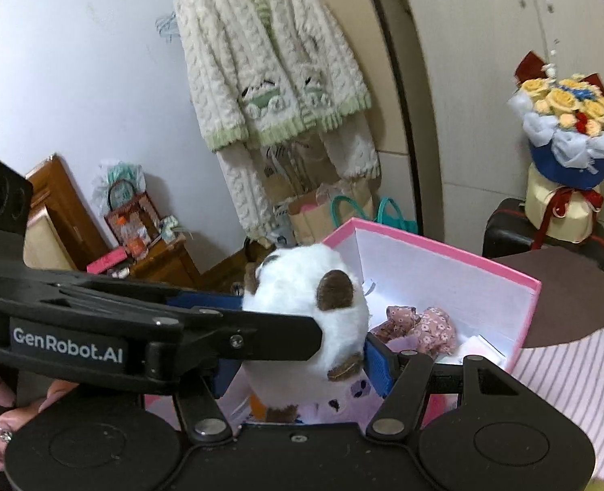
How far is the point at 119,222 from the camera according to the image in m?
0.989

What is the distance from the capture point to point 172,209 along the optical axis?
4.449 ft

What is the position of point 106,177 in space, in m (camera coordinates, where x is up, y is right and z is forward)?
(0.303, -0.810, 1.043)

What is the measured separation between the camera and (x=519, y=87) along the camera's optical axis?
0.418 m

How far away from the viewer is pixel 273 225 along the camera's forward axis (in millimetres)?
1044

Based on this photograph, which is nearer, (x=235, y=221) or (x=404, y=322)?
(x=404, y=322)

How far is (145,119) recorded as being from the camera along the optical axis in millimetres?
1136

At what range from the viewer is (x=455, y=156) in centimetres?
79.2

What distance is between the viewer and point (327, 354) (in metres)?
0.121

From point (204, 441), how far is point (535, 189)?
2.353 ft

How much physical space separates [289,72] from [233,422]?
89.4cm

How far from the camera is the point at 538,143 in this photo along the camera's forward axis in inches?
15.26

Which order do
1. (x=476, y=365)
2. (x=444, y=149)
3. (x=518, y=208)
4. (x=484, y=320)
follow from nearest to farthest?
(x=476, y=365) → (x=484, y=320) → (x=518, y=208) → (x=444, y=149)

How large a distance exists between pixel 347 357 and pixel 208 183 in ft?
4.712

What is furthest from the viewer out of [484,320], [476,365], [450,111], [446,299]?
[450,111]

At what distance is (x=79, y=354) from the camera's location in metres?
0.054

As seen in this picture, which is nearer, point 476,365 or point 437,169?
point 476,365

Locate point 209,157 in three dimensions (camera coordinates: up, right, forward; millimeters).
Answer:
(439, -449, 1386)

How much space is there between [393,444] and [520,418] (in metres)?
0.031

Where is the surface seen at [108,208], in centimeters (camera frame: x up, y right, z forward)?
(17.5, -82.4, 109.4)

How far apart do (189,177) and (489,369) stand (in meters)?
1.463

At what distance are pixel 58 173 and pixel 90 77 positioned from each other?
1.435 feet

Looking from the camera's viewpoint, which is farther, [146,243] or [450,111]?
[146,243]
